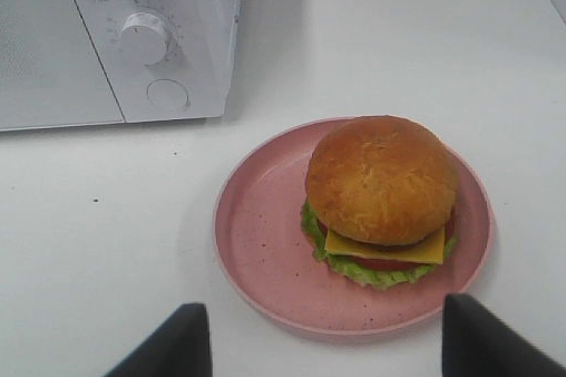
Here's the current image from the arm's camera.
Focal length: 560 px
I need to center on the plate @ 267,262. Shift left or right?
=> Left
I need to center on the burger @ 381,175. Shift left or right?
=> Right
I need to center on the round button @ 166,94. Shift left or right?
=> Left
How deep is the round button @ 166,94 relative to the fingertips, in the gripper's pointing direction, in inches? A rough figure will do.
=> Approximately 15 in
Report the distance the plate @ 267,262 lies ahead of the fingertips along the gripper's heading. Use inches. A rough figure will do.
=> Approximately 11 in
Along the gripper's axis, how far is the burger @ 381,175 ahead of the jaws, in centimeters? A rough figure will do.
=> Approximately 22 cm
